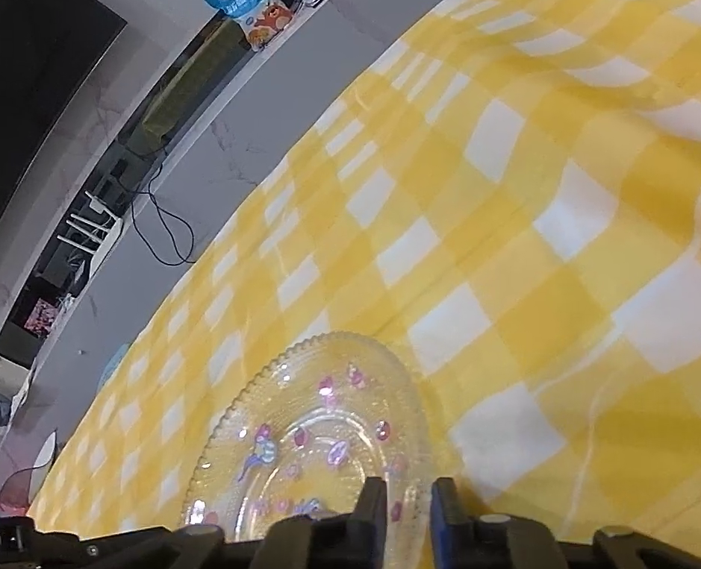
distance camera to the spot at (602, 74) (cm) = 21
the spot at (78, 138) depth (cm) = 164
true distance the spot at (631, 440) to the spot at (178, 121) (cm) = 182
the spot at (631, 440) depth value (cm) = 13
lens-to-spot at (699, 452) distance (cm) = 11
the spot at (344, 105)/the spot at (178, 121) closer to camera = spot at (344, 105)
